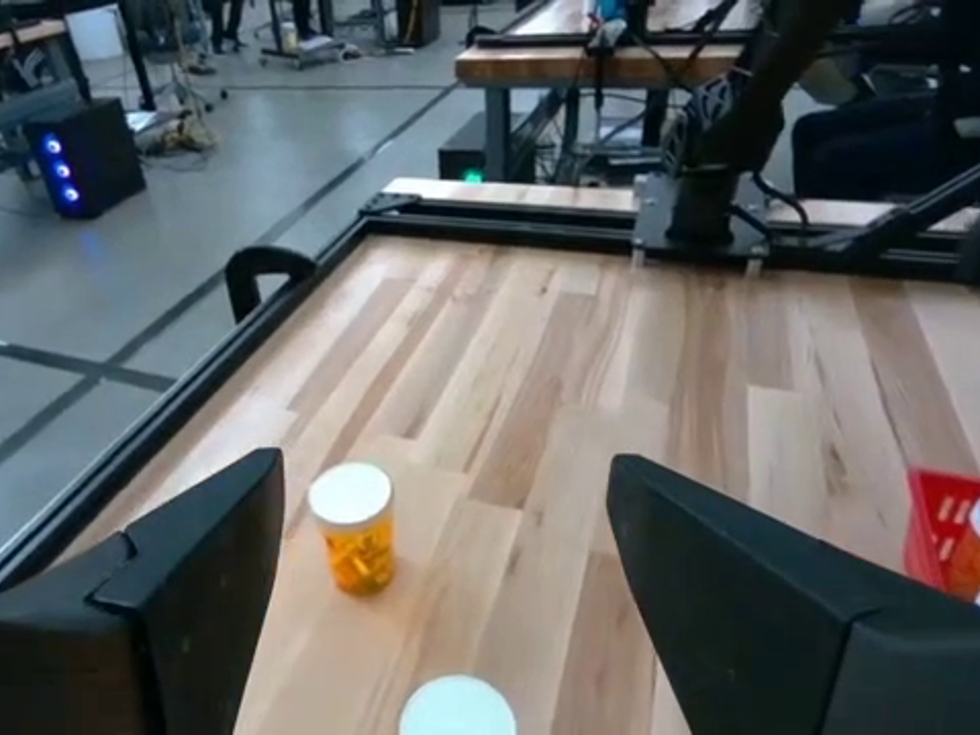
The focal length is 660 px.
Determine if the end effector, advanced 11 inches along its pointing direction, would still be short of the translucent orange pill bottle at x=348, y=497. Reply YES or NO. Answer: NO
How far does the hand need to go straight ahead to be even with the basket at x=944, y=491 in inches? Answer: ~7.9 inches
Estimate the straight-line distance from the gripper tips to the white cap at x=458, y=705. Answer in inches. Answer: ~7.3 inches
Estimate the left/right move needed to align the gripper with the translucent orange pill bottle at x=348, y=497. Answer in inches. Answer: left 1.5 inches
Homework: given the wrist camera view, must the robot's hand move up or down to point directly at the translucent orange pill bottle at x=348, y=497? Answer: down
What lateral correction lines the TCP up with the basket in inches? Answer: right 10.7 inches
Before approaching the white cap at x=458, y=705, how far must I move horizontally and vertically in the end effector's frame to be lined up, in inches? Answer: right 0.5 inches and down 6.1 inches
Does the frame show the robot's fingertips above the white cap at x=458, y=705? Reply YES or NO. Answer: YES
